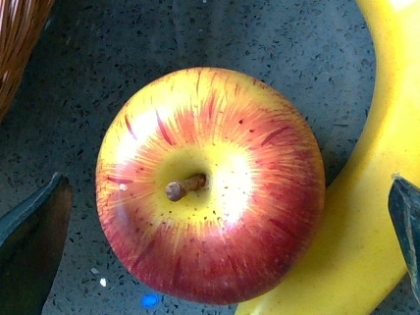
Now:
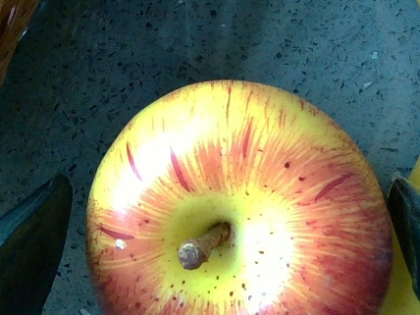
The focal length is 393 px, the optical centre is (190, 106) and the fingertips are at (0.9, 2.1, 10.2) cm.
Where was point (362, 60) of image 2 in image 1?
[316, 53]
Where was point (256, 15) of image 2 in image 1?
[228, 20]
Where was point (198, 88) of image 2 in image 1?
[177, 74]
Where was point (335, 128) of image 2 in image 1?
[279, 97]
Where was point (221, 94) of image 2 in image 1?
[193, 76]
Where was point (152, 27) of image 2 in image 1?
[142, 34]
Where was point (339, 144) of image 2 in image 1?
[280, 107]
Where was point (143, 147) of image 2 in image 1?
[137, 117]
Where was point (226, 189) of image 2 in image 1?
[198, 142]
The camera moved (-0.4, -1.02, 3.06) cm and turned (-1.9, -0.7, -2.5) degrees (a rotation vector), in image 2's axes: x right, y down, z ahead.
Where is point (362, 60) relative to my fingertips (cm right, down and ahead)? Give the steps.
In image 1: (316, 53)
Lens distortion: small
With the camera's turn undone = (316, 53) rotated by (1.9, 0.7, 2.5) degrees = (324, 45)
Parallax in x = 324 − 362 = -38 px
Pixels from centre = 324 − 190 = 134 px
Depth = (focal length × move right − pixels from centre × move ahead) / parallax = (393 × (-0.4) − 134 × 3.06) / (-38) = (-157.2 − 410.04) / (-38) = -567.24 / (-38) = 14.9 cm
Right of the camera = (x − centre x) × depth / focal length = (362 − 190) × 14.9 / 393 = 6.5 cm
Down from the camera = (y − centre y) × depth / focal length = (60 − 106) × 14.9 / 393 = -1.7 cm
Offset = (right, down, depth) − fingertips = (6.5, -1.7, 14.9) − (0.9, 2.1, 10.2) = (5.6, -3.8, 4.7) cm
Would closing now pinch that exact spot? no
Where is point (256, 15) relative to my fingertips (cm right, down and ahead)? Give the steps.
In image 1: (228, 20)
Lens distortion: small
With the camera's turn undone = (228, 20) rotated by (1.9, 0.7, 2.5) degrees = (237, 8)
Parallax in x = 237 − 256 = -19 px
Pixels from centre = 237 − 190 = 47 px
Depth = (focal length × move right − pixels from centre × move ahead) / parallax = (393 × (-0.4) − 47 × 3.06) / (-19) = (-157.2 − 143.82) / (-19) = -301.02 / (-19) = 15.8 cm
Right of the camera = (x − centre x) × depth / focal length = (256 − 190) × 15.8 / 393 = 2.7 cm
Down from the camera = (y − centre y) × depth / focal length = (15 − 106) × 15.8 / 393 = -3.7 cm
Offset = (right, down, depth) − fingertips = (2.7, -3.7, 15.8) − (0.9, 2.1, 10.2) = (1.8, -5.8, 5.6) cm
Would closing now pinch that exact spot? no
